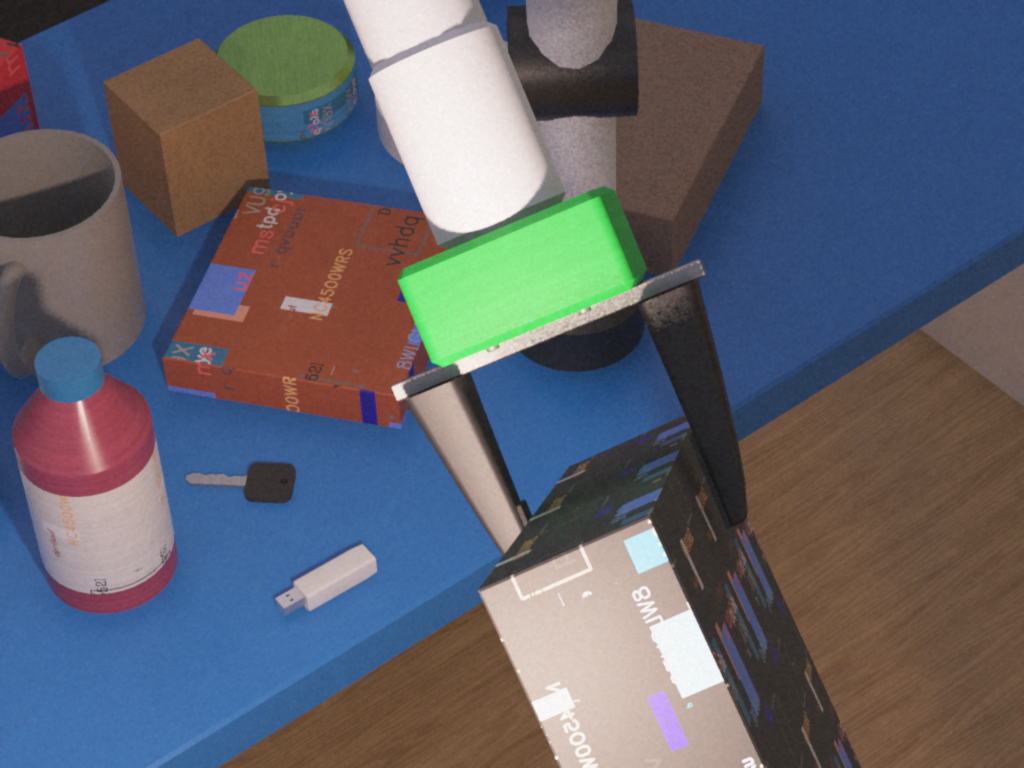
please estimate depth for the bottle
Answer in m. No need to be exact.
1.2m
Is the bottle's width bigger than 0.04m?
Yes
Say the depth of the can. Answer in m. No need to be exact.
1.5m
